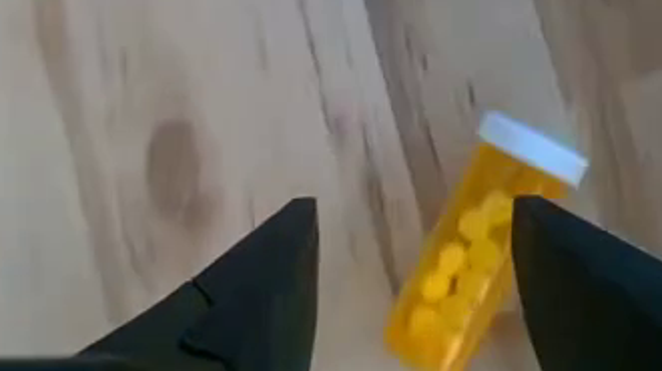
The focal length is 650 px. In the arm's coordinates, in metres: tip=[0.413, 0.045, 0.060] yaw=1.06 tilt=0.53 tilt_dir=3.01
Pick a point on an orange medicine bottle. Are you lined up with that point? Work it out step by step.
Orange medicine bottle: pixel (482, 249)
Going straight down, the gripper lands at: (451, 214)
Error right in the picture: about 0.008 m
Error up in the picture: about -0.008 m
Picture right, in the arm's axes = (cos(yaw), sin(yaw)) = (cos(1.06), sin(1.06)) = (0.489, 0.872)
Picture up, in the arm's axes = (-sin(yaw), cos(yaw)) = (-0.872, 0.489)
Move = error right * picture right + error up * picture up = 0.008 * (0.489, 0.872) + (-0.008) * (-0.872, 0.489) = (0.011, 0.003) m
New position = tip + move = (0.413, 0.045) + (0.011, 0.003) = (0.424, 0.048) m
Length of the move = sqrt(0.011^2 + 0.003^2) = 0.011 m
Lined up (within 0.02 m)? 0.011 < 0.02, so yes
